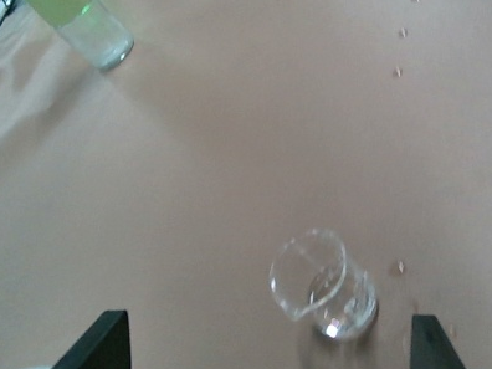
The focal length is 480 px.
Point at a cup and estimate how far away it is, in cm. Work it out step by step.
Location: (318, 283)
Edges: (289, 316), (355, 263)
Span in the image = √((355 − 289)² + (316 − 263)²) = 85 px
Actual span ≈ 5.6 cm
Depth = focal length × actual span ÷ span in the image = 480 × 5.6 ÷ 85 = 31.6 cm
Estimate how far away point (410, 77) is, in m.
0.405
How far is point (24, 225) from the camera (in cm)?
53.8
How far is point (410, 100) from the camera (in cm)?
39.0
